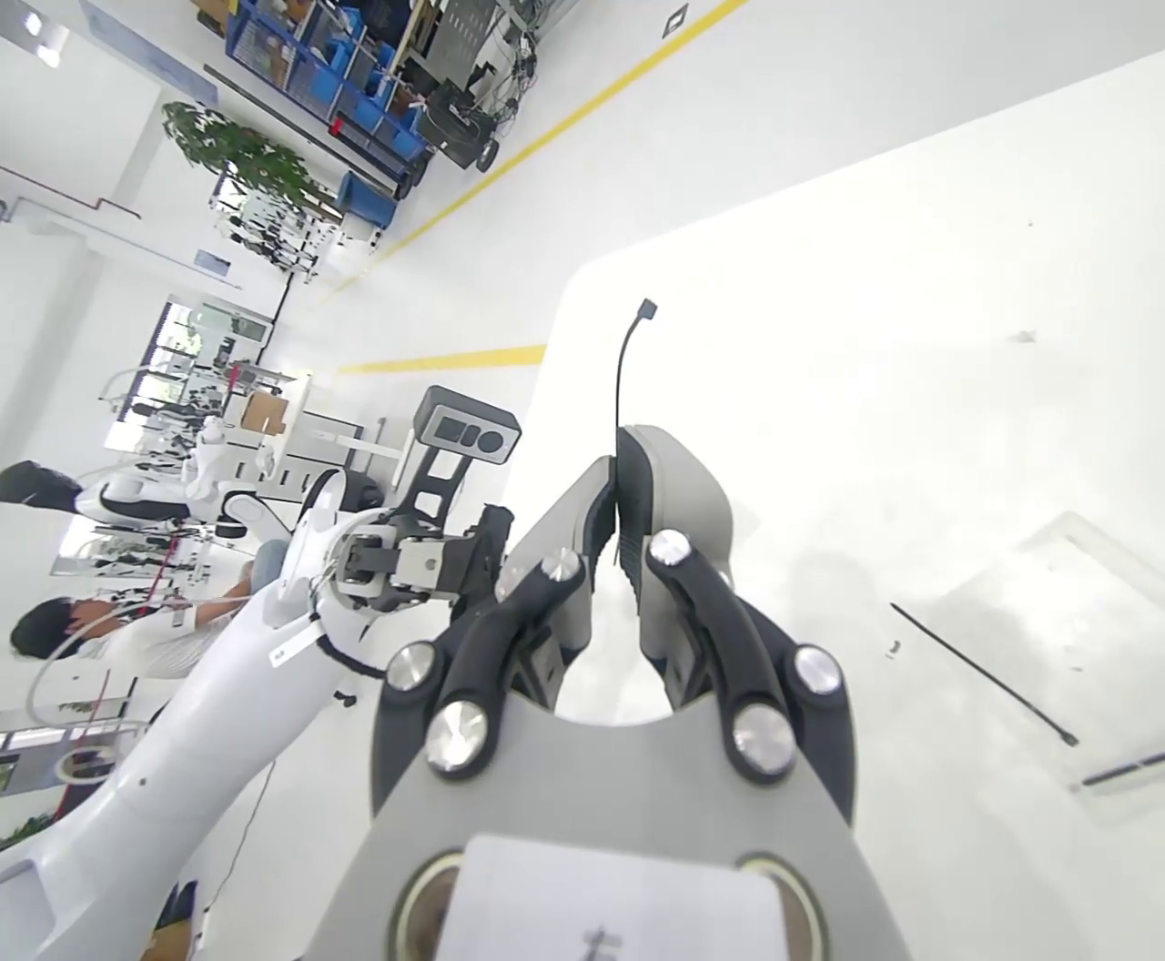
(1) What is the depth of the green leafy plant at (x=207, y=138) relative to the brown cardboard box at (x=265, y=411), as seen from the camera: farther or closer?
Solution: farther
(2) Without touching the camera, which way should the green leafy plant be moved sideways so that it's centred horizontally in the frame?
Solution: right
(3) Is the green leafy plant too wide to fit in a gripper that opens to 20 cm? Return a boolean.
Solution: true
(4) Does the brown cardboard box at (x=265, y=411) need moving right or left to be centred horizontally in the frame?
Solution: right
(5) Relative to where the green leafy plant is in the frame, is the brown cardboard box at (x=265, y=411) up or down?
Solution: down
